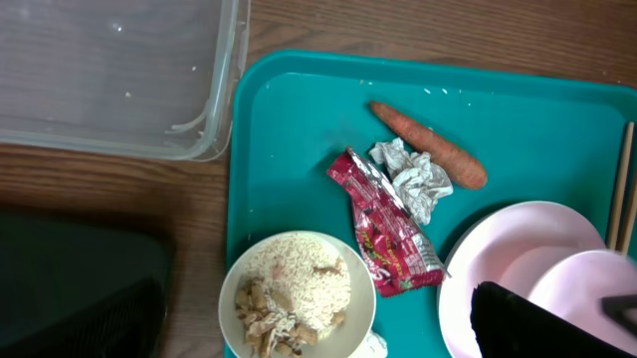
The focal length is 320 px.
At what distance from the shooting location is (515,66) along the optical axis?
312 mm

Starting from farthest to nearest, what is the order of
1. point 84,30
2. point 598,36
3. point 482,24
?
point 598,36
point 482,24
point 84,30

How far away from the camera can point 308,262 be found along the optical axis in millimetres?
276

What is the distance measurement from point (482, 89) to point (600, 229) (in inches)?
8.08

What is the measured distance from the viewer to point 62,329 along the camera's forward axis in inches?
2.43

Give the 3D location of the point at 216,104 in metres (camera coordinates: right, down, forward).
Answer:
(-0.055, -0.041, 0.172)

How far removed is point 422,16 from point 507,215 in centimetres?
20.0

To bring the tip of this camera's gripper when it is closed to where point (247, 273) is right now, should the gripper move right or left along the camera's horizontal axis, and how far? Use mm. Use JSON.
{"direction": "left", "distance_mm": 59}

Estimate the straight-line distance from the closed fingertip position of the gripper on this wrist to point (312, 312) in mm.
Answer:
193

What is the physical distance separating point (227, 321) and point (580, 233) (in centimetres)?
33.5

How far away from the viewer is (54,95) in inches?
9.91

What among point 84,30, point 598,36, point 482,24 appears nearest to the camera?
point 84,30

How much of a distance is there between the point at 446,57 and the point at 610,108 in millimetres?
186

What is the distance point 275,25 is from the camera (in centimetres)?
27.5

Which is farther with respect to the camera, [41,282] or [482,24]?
[482,24]

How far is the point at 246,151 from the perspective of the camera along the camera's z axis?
273 mm

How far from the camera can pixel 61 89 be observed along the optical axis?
0.827ft

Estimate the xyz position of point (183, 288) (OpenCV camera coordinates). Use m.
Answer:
(-0.119, 0.095, 0.282)

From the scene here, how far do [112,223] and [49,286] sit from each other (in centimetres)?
6.9

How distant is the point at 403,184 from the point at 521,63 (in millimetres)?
182

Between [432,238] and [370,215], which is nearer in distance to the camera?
[370,215]

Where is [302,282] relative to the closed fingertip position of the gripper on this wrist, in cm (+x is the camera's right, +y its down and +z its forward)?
(-1.4, 5.2, 17.7)

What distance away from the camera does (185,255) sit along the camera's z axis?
28.0cm

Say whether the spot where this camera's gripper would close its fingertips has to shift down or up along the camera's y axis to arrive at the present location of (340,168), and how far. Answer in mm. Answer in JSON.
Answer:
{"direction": "up", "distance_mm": 43}

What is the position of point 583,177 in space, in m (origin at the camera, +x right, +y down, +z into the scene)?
(0.274, -0.004, 0.332)

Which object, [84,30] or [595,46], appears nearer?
[84,30]

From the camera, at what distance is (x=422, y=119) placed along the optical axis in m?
0.30
